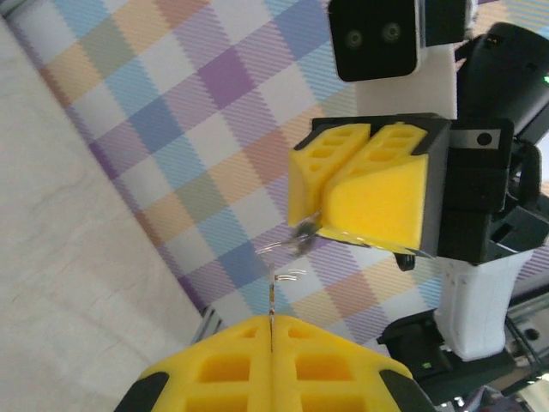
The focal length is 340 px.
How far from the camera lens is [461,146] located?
6.37 inches

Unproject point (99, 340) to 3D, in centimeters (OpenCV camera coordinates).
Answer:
(-23.6, 18.5, 46.4)

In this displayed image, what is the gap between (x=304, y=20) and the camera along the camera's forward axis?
0.621 metres

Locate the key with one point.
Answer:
(271, 296)

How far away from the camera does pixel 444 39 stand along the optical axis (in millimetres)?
152

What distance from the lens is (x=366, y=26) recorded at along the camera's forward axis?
15.9 centimetres

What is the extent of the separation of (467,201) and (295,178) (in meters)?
0.087

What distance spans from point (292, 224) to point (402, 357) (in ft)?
1.199

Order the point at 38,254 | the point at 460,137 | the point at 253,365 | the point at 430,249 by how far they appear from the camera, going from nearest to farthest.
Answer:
the point at 253,365
the point at 430,249
the point at 460,137
the point at 38,254

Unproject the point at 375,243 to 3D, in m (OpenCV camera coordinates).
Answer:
(0.039, 0.013, 0.123)

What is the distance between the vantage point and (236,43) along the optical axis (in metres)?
0.643

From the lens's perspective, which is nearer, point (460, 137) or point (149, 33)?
point (460, 137)

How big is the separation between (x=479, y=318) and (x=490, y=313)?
11mm

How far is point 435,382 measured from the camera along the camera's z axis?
38.1 centimetres

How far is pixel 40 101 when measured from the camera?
594 mm

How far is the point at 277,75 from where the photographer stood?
2.130 ft

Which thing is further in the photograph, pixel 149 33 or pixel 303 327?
pixel 149 33
